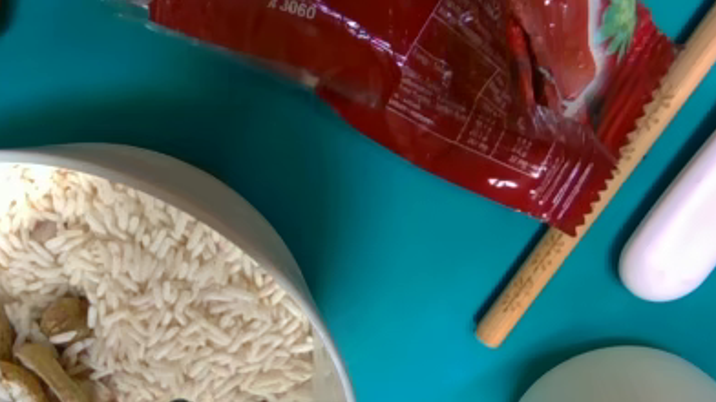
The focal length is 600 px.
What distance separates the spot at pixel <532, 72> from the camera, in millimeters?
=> 106 millimetres
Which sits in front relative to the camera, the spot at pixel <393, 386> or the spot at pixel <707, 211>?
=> The spot at pixel <707, 211>
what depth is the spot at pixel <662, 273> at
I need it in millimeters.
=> 146 millimetres
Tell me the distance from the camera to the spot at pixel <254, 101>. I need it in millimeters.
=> 135 millimetres
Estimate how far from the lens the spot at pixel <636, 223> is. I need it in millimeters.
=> 149 millimetres
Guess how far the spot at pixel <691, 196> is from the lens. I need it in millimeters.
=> 139 millimetres
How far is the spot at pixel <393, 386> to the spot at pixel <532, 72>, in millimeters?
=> 97 millimetres
